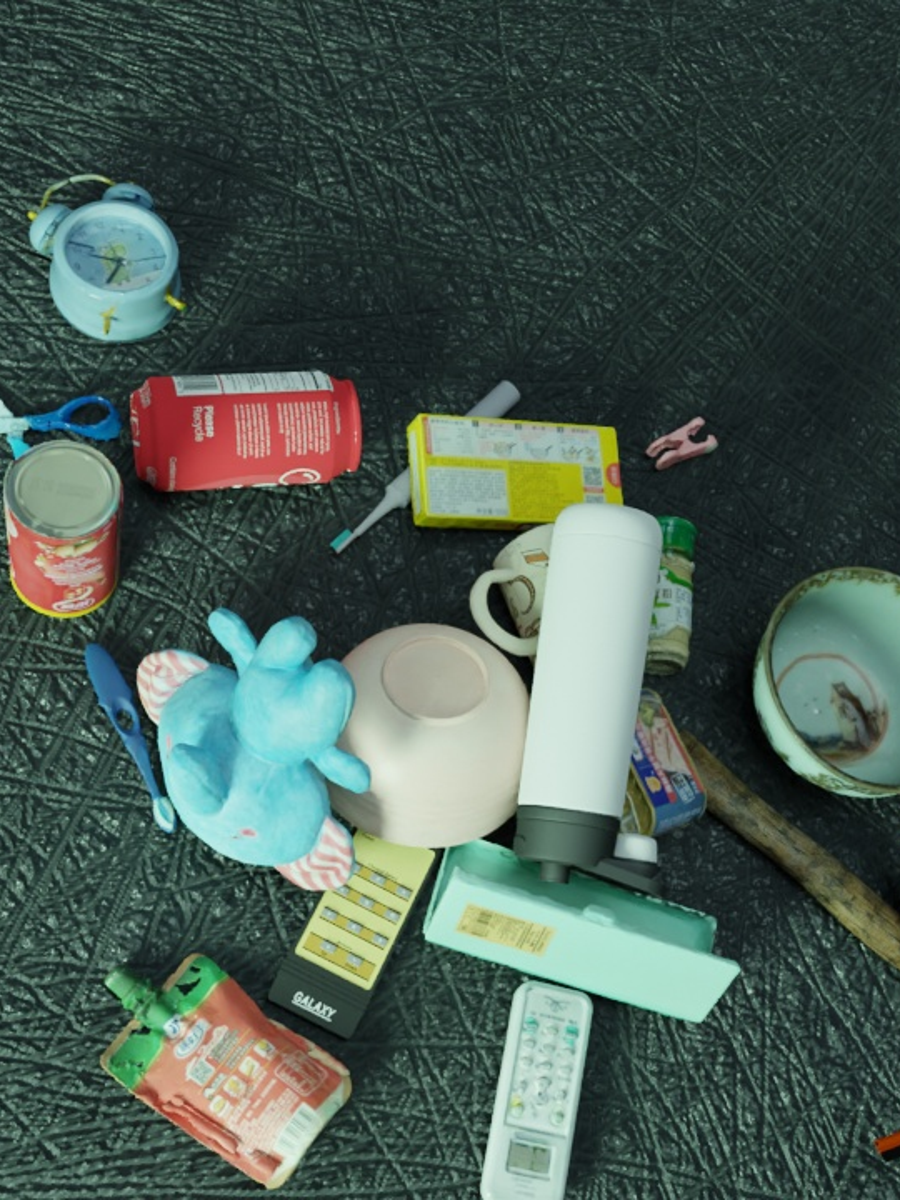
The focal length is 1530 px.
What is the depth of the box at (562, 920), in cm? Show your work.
Edge pixels: (435, 884), (732, 983)
True size across the line of sight ≈ 19.3 cm
Apparent size = √((732 − 435)² + (983 − 884)²) = 313 px
Depth = focal length × true size ÷ apparent size = 1530 × 19.3 ÷ 313 = 94.3 cm
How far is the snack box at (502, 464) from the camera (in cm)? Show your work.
Edge pixels: (407, 470), (621, 476)
True size across the line of sight ≈ 15.0 cm
Apparent size = √((621 − 407)² + (476 − 470)²) = 214 px
Depth = focal length × true size ÷ apparent size = 1530 × 15.0 ÷ 214 = 107.2 cm
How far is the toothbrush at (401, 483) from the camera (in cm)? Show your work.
Edge pixels: (334, 551), (516, 385)
True size across the line of sight ≈ 17.3 cm
Apparent size = √((516 − 334)² + (551 − 385)²) = 246 px
Depth = focal length × true size ÷ apparent size = 1530 × 17.3 ÷ 246 = 107.6 cm
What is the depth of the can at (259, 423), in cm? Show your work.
Edge pixels: (129, 432), (361, 423)
True size across the line of sight ≈ 15.4 cm
Apparent size = √((361 − 129)² + (432 − 423)²) = 232 px
Depth = focal length × true size ÷ apparent size = 1530 × 15.4 ÷ 232 = 101.6 cm
